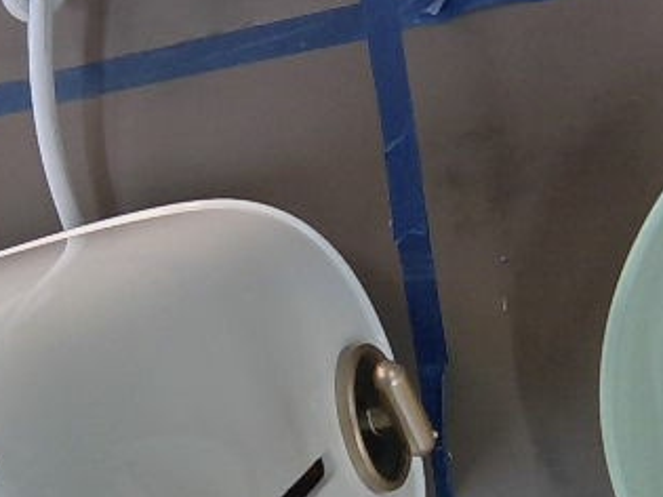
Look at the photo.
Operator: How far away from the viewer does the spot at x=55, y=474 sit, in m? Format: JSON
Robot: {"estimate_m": 0.160}
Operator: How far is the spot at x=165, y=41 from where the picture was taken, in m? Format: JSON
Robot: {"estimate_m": 0.301}
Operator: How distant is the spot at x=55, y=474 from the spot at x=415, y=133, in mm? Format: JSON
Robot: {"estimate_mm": 155}
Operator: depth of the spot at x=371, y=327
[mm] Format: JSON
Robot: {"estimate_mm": 279}
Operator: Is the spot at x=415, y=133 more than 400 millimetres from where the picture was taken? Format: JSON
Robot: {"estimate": false}
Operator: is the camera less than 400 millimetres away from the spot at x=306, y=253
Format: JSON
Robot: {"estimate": true}
